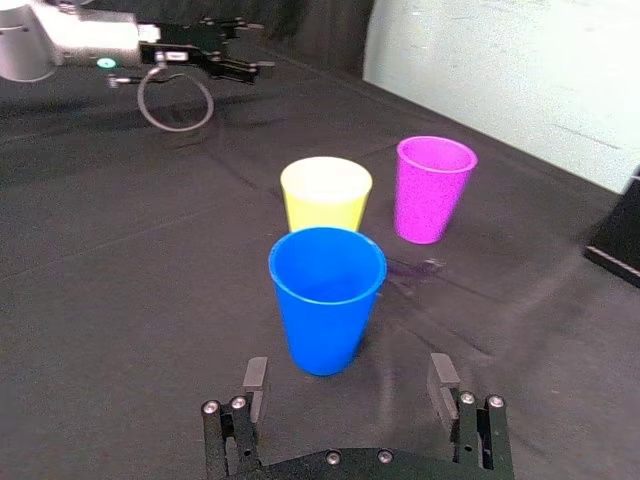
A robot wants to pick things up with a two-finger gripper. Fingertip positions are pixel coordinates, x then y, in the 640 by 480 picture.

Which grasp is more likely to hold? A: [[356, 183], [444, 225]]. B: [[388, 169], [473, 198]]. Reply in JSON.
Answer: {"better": "B", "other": "slips"}

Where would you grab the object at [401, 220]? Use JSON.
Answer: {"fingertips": [[381, 174], [477, 194]]}

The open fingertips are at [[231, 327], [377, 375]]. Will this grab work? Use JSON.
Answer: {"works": false, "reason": "slips"}

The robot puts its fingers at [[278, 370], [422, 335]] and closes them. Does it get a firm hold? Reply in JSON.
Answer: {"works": false, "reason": "slips"}

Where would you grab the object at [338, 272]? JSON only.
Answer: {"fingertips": [[253, 290], [395, 301]]}

